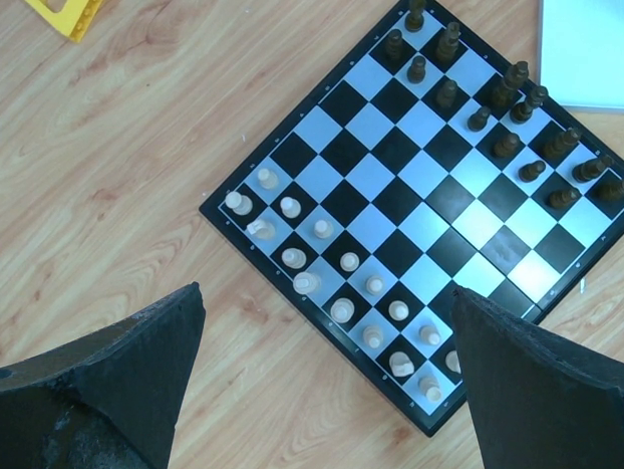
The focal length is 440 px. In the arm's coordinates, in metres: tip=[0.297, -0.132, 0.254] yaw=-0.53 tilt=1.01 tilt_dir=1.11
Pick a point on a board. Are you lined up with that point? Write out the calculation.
Board: at (400, 201)
Spot straight below the gripper: (356, 297)
Error right in the picture ~ 0.038 m
Error up in the picture ~ 0.083 m
Picture right, in the arm's axes = (cos(yaw), sin(yaw)) = (cos(-0.53), sin(-0.53)) = (0.863, -0.506)
Picture up, in the arm's axes = (-sin(yaw), cos(yaw)) = (0.506, 0.863)
Move = error right * picture right + error up * picture up = 0.038 * (0.863, -0.506) + 0.083 * (0.506, 0.863) = (0.075, 0.052) m
Goal = tip + move = (0.297, -0.132) + (0.075, 0.052) = (0.372, -0.080) m
Distance to move = sqrt(0.075**2 + 0.052**2) = 0.091 m
Lined up (within 0.02 m)? 0.091 >= 0.02, so no
